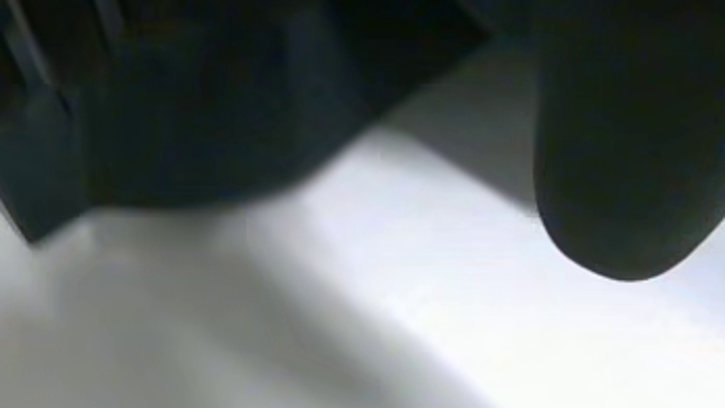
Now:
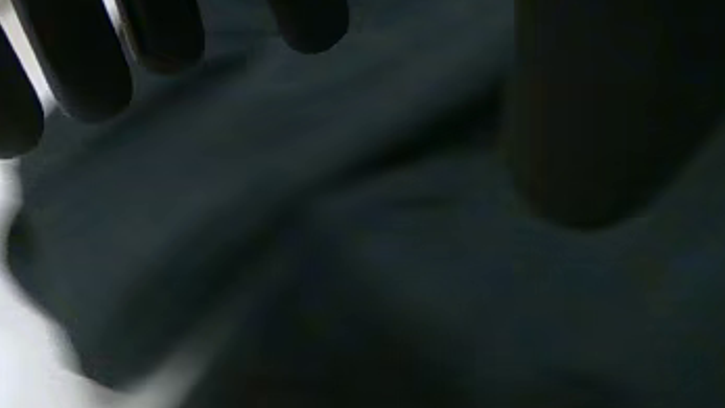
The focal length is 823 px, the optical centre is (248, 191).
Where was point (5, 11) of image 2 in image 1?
out of view
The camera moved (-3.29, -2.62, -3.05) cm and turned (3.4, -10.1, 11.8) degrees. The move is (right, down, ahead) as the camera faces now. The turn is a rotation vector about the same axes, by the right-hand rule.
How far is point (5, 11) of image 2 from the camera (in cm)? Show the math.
Match in image 1: out of view, so can't triangulate
Estimated depth ≈ 73.8 cm
